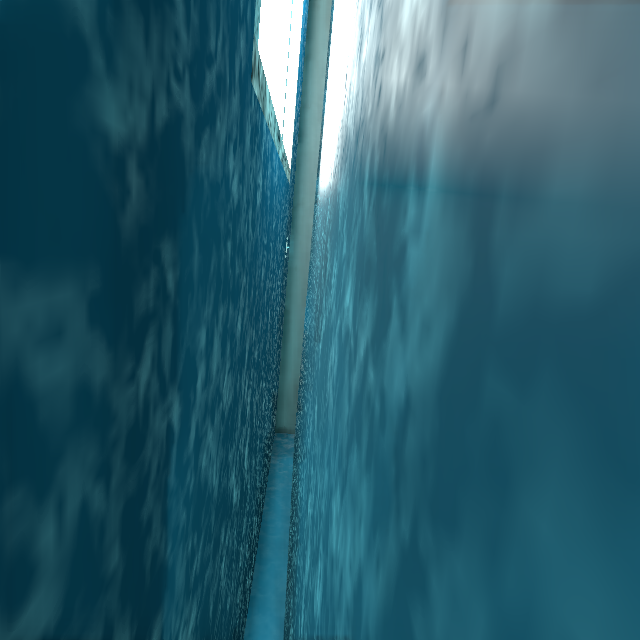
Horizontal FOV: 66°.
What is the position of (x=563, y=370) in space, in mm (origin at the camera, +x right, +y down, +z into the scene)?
(27, 6, 56)

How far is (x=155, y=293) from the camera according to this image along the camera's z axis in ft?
0.787

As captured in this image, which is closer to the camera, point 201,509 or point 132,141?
point 132,141

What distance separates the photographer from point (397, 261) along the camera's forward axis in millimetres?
160

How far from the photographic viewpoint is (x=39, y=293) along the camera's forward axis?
133 millimetres

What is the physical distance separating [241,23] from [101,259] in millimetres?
345

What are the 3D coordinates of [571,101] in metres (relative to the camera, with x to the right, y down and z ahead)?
(0.030, -0.026, 0.059)

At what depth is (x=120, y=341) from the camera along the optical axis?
0.198 metres

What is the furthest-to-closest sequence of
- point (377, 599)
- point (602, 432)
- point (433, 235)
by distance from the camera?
point (377, 599), point (433, 235), point (602, 432)

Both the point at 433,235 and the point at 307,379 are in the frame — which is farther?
the point at 307,379

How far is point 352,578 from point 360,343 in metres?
0.099

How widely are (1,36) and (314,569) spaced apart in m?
0.404

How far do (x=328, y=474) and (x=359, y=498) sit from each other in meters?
0.156

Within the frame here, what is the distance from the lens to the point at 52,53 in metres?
0.130

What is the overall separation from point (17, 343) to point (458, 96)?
120mm

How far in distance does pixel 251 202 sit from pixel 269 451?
1.512m

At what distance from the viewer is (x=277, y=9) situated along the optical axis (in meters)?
0.744

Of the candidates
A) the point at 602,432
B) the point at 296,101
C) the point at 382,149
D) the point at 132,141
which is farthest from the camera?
the point at 296,101

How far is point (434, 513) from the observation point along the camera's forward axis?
9.9 cm

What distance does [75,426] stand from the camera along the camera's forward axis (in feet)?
0.533

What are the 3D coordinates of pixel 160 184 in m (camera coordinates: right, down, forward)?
(-0.075, -0.064, 0.233)

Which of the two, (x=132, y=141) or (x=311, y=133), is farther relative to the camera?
(x=311, y=133)

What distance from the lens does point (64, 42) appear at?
13.5 centimetres
